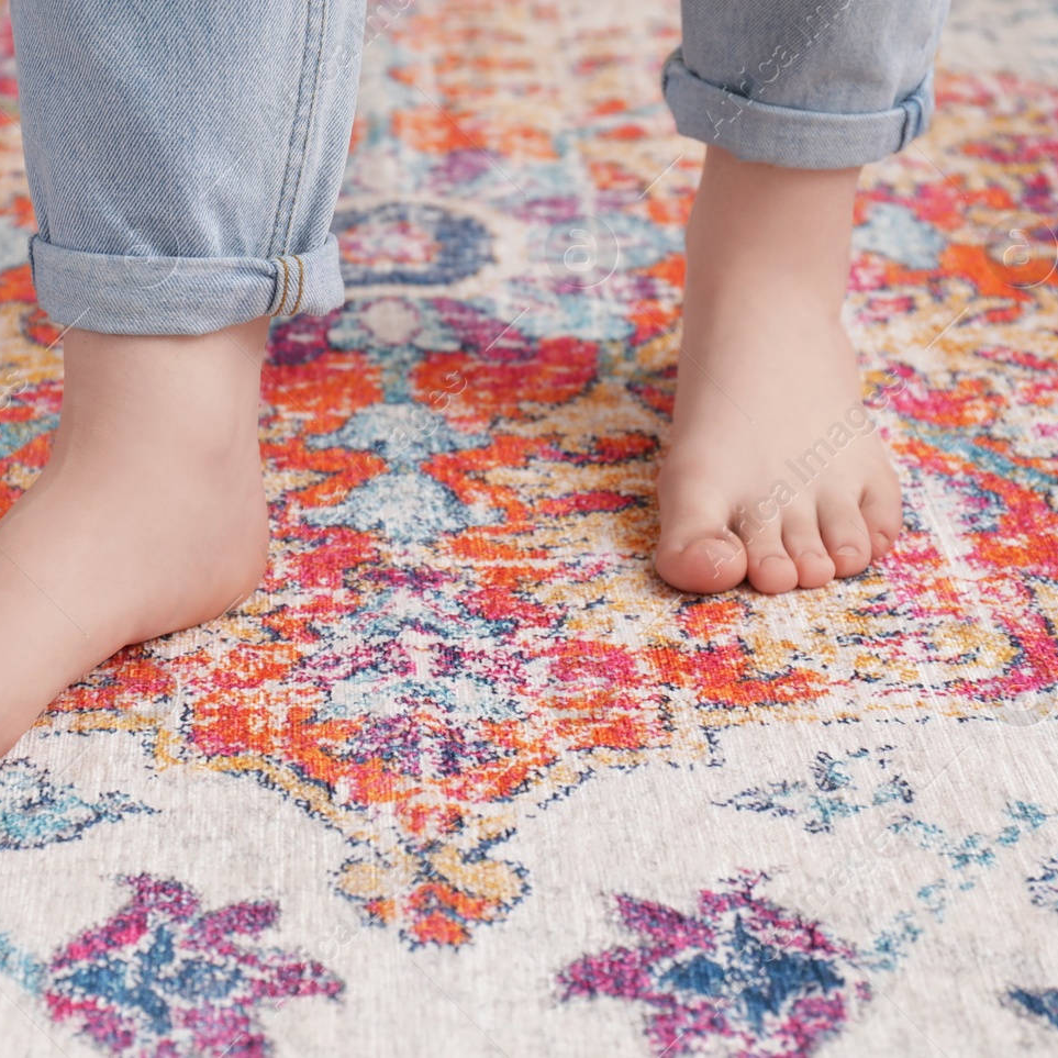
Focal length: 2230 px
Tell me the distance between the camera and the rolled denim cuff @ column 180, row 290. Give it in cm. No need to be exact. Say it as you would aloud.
eighty-seven centimetres
